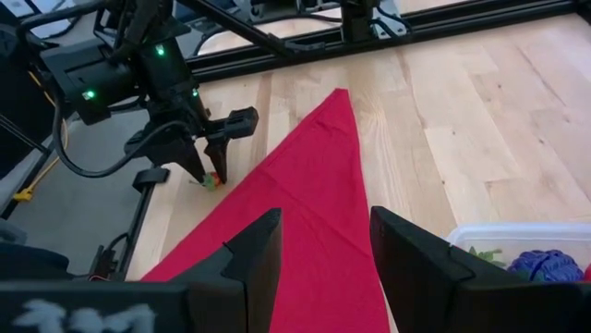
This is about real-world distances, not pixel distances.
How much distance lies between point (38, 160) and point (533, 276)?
8.670 ft

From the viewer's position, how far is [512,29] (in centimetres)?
51.4

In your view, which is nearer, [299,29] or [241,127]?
[241,127]

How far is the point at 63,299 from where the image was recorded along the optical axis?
3.5 centimetres

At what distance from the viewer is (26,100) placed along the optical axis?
195.5 centimetres

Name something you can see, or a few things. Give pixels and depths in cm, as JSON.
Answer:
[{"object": "cloth", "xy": [314, 213], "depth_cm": 38.1}]

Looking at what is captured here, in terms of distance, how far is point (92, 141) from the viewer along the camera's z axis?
1852 mm

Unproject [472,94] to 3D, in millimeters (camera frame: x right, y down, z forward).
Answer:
(265, -111, 447)

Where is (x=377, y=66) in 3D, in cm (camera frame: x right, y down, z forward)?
(14.4, -18.2, 53.1)

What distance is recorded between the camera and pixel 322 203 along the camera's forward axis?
38.6 centimetres

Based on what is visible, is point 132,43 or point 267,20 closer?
point 132,43

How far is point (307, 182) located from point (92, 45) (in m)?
0.287

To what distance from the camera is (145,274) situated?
383mm

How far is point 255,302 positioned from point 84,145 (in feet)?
7.328

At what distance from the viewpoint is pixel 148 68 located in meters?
0.321

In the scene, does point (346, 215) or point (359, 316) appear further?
point (346, 215)

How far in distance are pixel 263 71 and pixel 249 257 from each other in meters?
0.568

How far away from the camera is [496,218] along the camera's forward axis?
335mm
